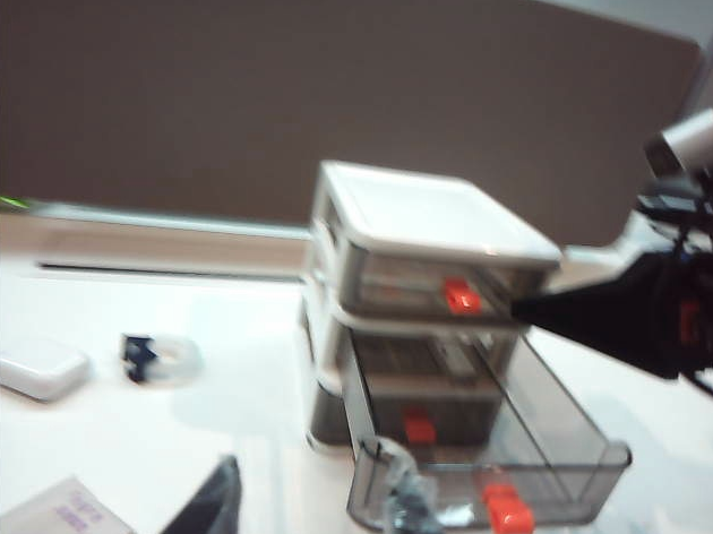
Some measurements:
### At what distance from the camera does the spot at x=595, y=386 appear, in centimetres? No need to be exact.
It's about 48 cm away.

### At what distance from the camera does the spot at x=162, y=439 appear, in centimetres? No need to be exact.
It's about 33 cm away.

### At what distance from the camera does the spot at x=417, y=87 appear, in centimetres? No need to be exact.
It's about 61 cm away.

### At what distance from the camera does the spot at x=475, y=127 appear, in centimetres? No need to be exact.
It's about 65 cm away.

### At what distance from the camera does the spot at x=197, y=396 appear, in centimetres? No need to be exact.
It's about 37 cm away.

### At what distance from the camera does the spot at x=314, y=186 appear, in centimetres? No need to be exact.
It's about 64 cm away.

